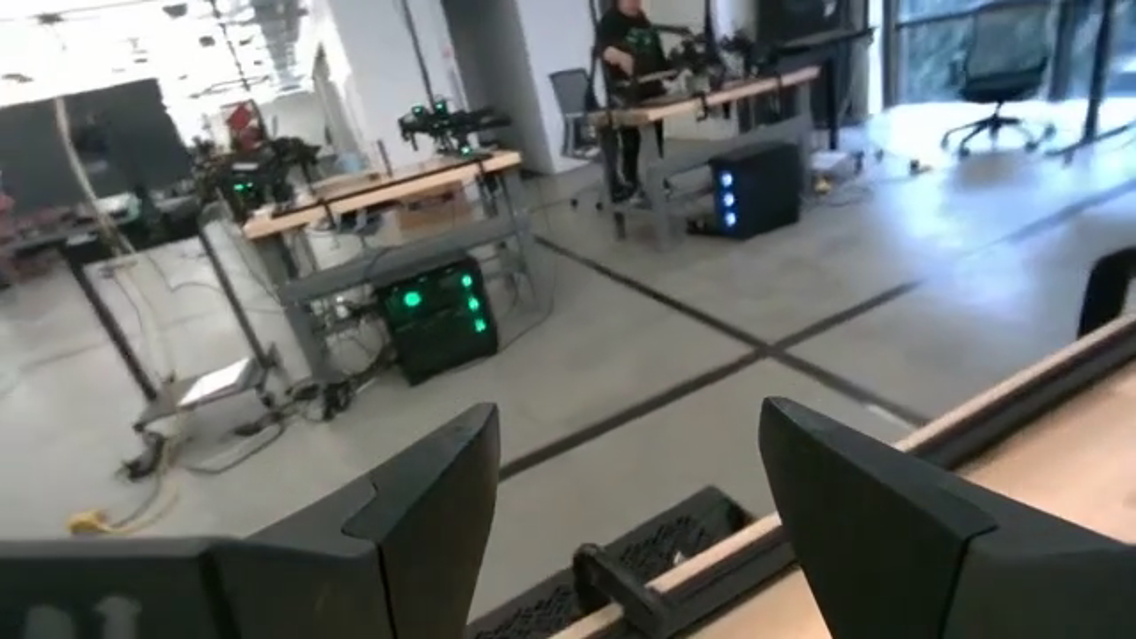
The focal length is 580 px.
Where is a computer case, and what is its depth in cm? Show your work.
Location: (435, 318)
Edge pixels: (389, 332), (487, 300)
Span in the image = √((487 − 389)² + (332 − 300)²) = 103 px
Actual span ≈ 45.8 cm
Distance = focal length × actual span ÷ span in the image = 580 × 45.8 ÷ 103 = 257.9 cm
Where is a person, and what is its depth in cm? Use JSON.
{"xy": [625, 64], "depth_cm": 338.3}
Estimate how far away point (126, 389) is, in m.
3.20
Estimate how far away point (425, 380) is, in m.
2.64
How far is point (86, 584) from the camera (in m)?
0.04
